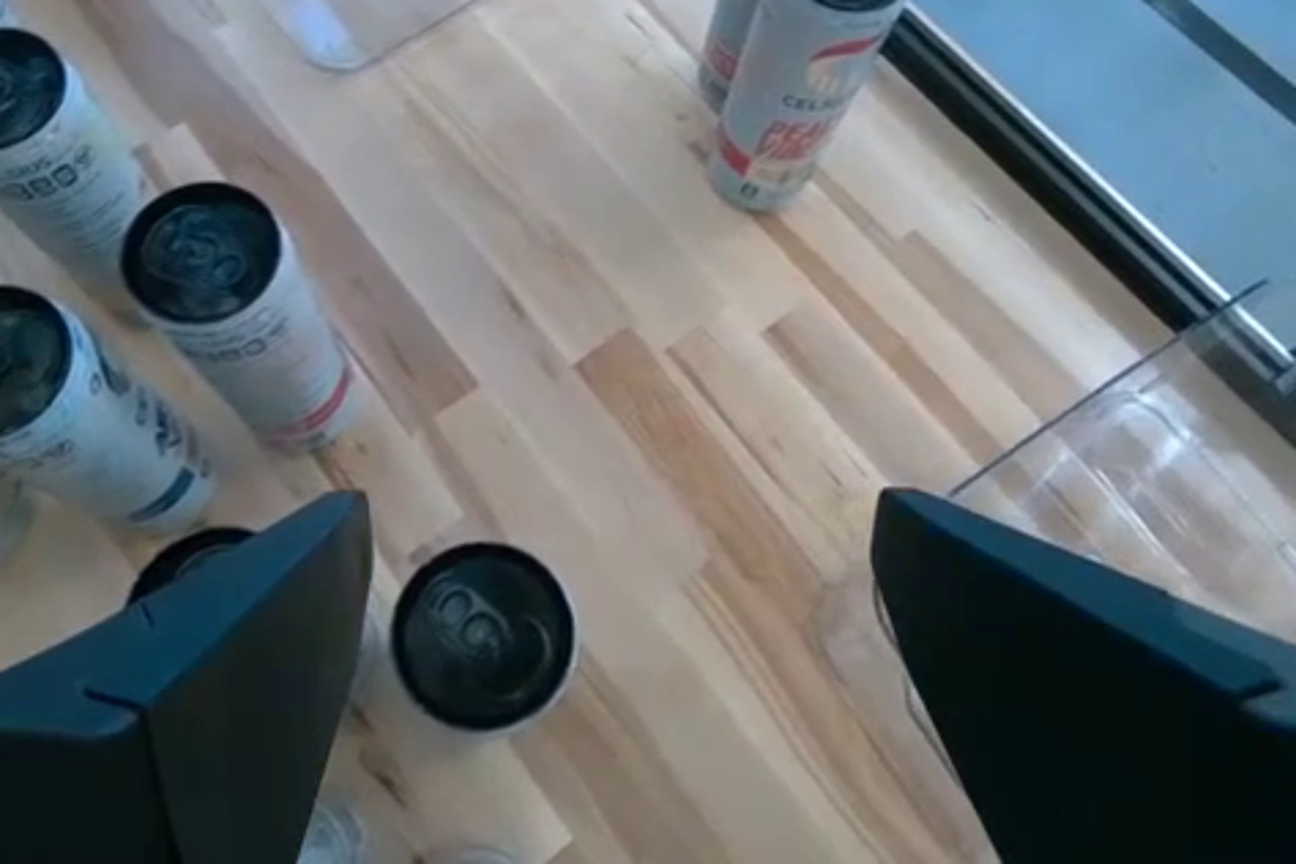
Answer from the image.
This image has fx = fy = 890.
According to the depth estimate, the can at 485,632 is 266 millimetres from the camera.
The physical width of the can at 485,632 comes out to 54 millimetres.
